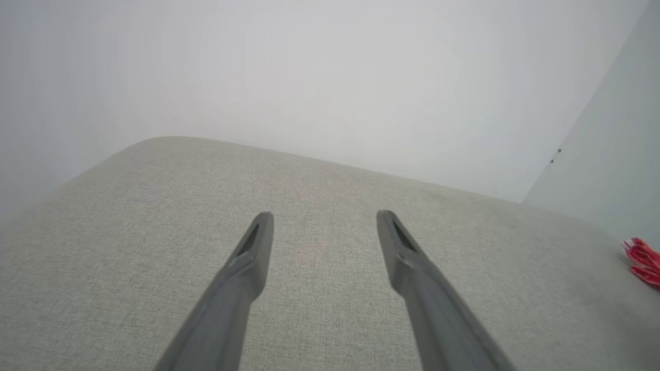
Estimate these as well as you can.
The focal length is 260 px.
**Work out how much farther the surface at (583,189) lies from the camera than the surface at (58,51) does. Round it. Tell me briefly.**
About 10 inches further away.

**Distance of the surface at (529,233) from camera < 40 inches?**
Yes

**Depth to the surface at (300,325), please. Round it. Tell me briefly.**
Roughly 9 inches from the viewpoint.

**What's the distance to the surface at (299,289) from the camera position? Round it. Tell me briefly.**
About 10 inches.

